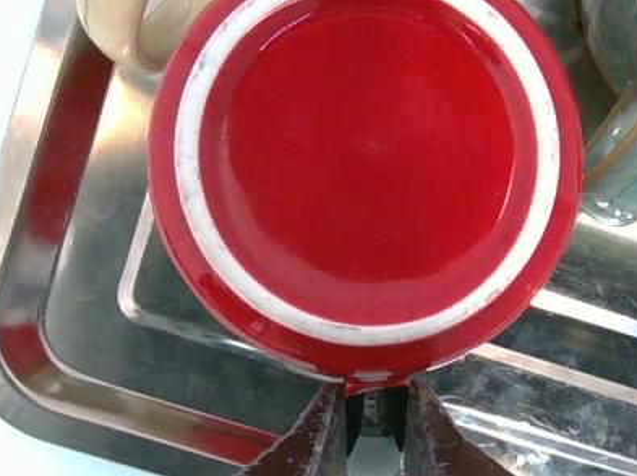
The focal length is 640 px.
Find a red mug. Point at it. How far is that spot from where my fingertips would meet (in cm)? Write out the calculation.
Where the fingertips would meet: pixel (376, 398), depth ≈ 14.9 cm
Red mug: pixel (365, 148), depth ≈ 12.2 cm
Ahead = object depth - fingertip depth = 12.2 - 14.9 = -2.7 cm
Right of the fingertips ≈ -0.2 cm
Down from the fingertips ≈ -5.1 cm
Total distance = √(ahead² + right² + down²) = √((-2.7)² + (-0.2)² + (-5.1)²) = 5.8 cm
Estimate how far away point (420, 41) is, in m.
0.122
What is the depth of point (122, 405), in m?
0.195
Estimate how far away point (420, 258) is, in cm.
12.2
